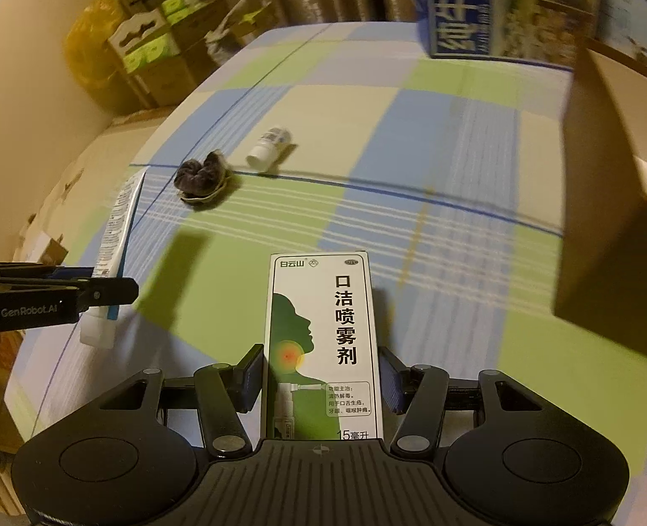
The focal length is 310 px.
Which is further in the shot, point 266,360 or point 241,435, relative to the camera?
point 266,360

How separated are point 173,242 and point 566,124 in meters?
0.415

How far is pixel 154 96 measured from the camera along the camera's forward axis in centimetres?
106.7

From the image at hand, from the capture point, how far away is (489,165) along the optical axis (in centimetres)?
24.7

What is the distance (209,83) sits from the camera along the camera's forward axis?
0.469 m

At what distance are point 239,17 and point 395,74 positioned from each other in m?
0.935

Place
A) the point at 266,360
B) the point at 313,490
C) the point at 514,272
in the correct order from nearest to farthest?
the point at 313,490 → the point at 266,360 → the point at 514,272

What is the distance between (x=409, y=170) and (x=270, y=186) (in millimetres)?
128

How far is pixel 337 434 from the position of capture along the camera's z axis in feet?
0.364

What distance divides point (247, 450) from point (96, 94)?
71.33 inches

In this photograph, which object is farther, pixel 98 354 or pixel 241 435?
pixel 98 354

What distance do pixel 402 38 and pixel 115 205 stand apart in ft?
1.602

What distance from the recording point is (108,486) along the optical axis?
3.5 cm

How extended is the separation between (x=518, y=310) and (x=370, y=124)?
0.753ft

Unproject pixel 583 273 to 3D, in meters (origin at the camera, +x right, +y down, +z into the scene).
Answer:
(0.145, 0.004, 0.132)

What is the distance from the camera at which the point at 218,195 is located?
30.1cm

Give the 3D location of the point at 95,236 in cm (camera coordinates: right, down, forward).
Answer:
(-28.9, -3.7, 32.6)

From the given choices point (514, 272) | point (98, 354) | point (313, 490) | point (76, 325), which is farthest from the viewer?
point (76, 325)

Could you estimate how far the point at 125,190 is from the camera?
0.698ft

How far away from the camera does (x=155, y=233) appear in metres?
0.296

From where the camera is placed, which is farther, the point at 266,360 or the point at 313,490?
the point at 266,360

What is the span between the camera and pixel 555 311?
0.553 ft

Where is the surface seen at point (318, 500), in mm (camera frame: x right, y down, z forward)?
(-1, 39, 41)
